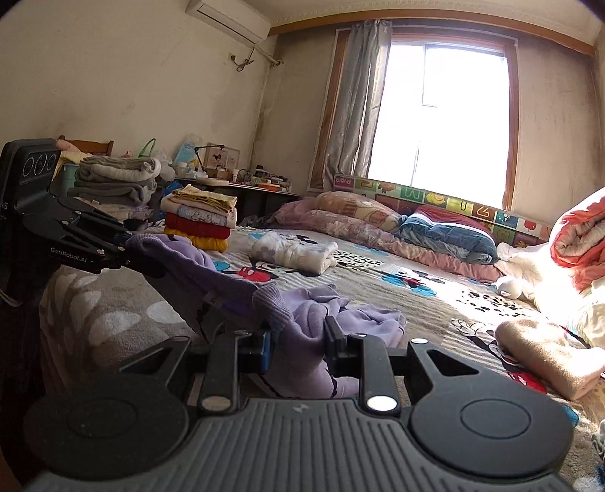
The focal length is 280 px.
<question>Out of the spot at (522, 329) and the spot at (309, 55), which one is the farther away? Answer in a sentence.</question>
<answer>The farther one is the spot at (309, 55).</answer>
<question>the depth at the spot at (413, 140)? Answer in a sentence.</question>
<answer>The camera is 1.79 m from the spot at (413, 140).</answer>
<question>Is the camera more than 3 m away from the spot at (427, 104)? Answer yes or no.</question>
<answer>no</answer>
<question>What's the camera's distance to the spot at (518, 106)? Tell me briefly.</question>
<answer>Roughly 1.29 m from the viewpoint.</answer>
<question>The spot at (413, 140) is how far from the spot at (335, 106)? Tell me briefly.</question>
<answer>Just about 0.70 m.</answer>
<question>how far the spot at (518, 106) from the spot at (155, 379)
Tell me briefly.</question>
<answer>About 2.24 m apart.</answer>
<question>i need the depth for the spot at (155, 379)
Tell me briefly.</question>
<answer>0.06 m.</answer>
